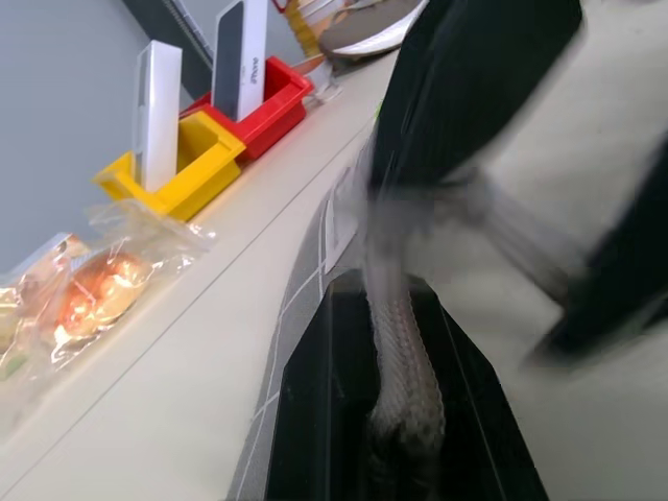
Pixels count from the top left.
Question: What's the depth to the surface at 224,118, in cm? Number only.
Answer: 44.3

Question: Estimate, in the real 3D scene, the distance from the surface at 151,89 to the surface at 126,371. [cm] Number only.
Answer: 32.9

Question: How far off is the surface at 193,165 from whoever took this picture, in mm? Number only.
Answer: 419

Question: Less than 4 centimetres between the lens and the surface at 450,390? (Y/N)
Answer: N

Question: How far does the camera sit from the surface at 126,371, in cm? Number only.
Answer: 25.9

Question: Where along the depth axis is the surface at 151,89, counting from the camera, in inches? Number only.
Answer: 17.8

